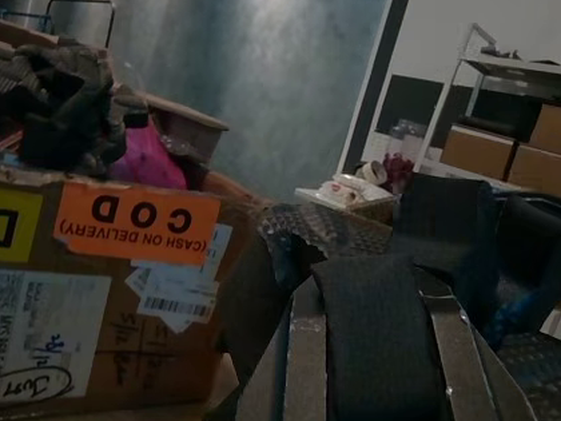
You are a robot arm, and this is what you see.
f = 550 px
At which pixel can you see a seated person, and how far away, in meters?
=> I don't see any seated person in this image.
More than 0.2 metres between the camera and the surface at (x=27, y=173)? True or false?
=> true
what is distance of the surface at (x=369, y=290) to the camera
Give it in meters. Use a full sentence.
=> The surface at (x=369, y=290) sits 0.086 metres from the camera.
